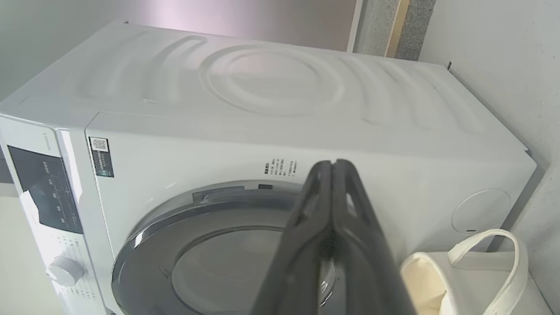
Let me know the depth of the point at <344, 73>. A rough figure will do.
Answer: 28 inches
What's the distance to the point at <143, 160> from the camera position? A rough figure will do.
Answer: 21 inches
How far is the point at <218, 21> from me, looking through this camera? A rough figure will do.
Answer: 50 inches
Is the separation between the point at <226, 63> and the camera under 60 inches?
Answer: Yes
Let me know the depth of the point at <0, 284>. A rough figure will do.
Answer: 78 inches
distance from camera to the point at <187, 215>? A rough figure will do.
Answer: 21 inches
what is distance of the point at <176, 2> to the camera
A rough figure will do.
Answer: 49 inches
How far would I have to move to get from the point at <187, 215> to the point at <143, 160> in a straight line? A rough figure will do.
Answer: 4 inches
